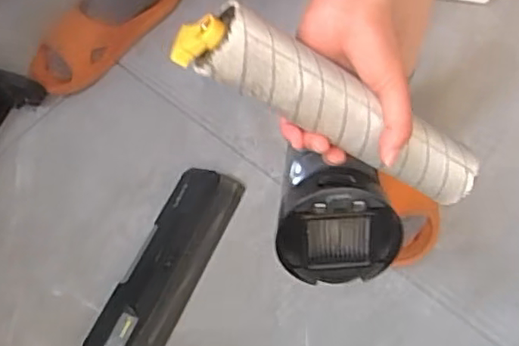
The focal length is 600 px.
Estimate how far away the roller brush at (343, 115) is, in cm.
42.0
